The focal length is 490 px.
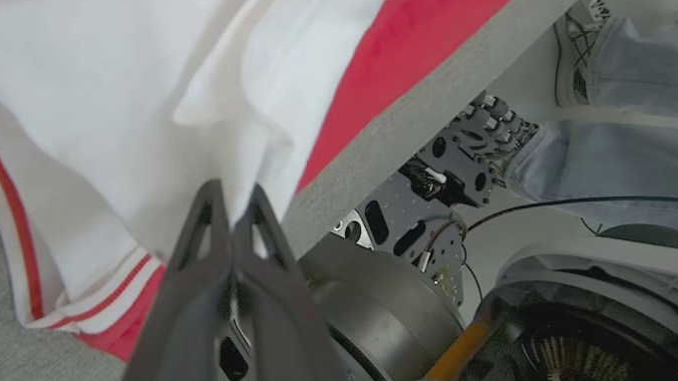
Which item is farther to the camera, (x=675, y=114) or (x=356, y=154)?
(x=675, y=114)

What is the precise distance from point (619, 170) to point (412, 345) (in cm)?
44.4

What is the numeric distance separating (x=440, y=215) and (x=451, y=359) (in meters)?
0.296

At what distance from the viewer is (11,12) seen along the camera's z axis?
0.102 metres

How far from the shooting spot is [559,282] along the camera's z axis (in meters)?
0.350

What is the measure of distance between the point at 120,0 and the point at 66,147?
41 mm

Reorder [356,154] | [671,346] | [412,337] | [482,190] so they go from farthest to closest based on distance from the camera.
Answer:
[482,190] > [412,337] > [671,346] > [356,154]

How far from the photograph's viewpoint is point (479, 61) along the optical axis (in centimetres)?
28.9

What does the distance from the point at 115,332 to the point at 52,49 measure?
0.098 meters

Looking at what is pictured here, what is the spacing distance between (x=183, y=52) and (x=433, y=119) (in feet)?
0.581

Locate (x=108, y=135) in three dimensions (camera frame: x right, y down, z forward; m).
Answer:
(-0.060, -0.014, 0.118)

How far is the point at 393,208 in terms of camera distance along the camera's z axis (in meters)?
0.599

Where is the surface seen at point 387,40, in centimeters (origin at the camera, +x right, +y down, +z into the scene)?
(1.9, -6.1, 20.2)

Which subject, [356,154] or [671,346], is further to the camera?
[671,346]

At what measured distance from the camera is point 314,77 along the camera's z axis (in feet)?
0.460

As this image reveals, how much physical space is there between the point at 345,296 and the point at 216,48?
352 millimetres

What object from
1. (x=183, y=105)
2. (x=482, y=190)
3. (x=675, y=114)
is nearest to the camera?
(x=183, y=105)

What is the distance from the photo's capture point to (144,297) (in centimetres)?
16.2

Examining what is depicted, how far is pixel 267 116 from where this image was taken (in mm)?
126

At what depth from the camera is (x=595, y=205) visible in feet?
2.385

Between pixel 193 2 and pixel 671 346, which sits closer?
pixel 193 2

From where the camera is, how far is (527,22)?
0.316 meters

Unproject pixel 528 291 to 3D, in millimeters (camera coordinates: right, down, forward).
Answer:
(126, 68, 365)
